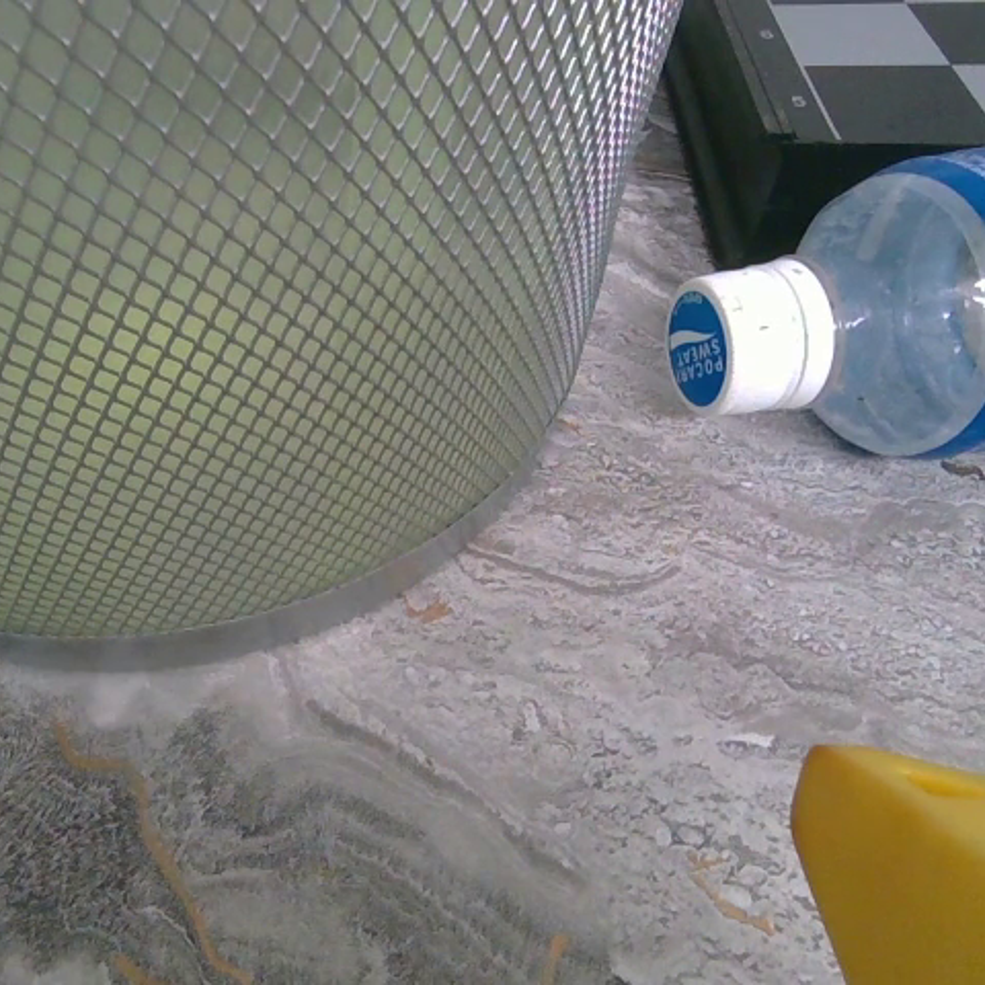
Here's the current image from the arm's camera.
**Question:** Does the TCP fall short of the white-capped bottle near (889, 308) after 5.5 inches along its heading?
**Answer:** No.

**Question:** Tell me whether the hand should shift up or down, as the wrist camera sees it, to point at the white-capped bottle near (889, 308).
**Answer:** Up.

**Question:** Left or right of the gripper: the white-capped bottle near (889, 308)?
**Answer:** Right.

